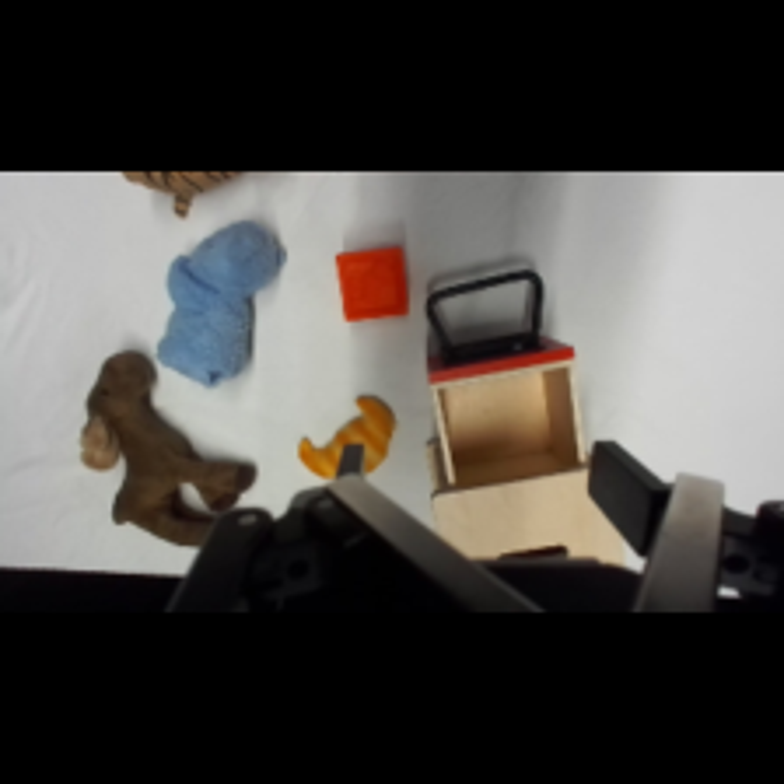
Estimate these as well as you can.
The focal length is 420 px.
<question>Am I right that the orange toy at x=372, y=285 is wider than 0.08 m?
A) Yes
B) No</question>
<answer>B</answer>
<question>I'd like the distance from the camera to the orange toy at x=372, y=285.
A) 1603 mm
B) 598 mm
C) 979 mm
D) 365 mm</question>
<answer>D</answer>
